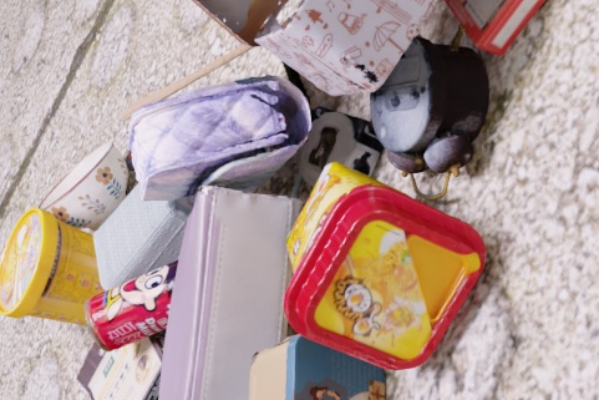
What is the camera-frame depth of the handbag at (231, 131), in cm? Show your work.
Edge pixels: (131, 159), (311, 119)
Real size parallel to the image plane ≈ 15.1 cm
Size in the image = √((311 - 131)² + (159 - 119)²) = 184 px
Focal length ≈ 1140 px
Depth = focal length · real size / size in the image = 1140 · 15.1 / 184 = 93.6 cm
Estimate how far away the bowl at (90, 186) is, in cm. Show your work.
Edge pixels: (58, 219), (125, 153)
Real size parallel to the image plane ≈ 10.5 cm
Size in the image = √((125 - 58)² + (219 - 153)²) = 94 px
Depth = focal length · real size / size in the image = 1140 · 10.5 / 94 = 127.3 cm
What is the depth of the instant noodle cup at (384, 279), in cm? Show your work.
Edge pixels: (289, 233), (459, 312)
Real size parallel to the image plane ≈ 13.0 cm
Size in the image = √((459 - 289)² + (312 - 233)²) = 187 px
Depth = focal length · real size / size in the image = 1140 · 13.0 / 187 = 79.3 cm
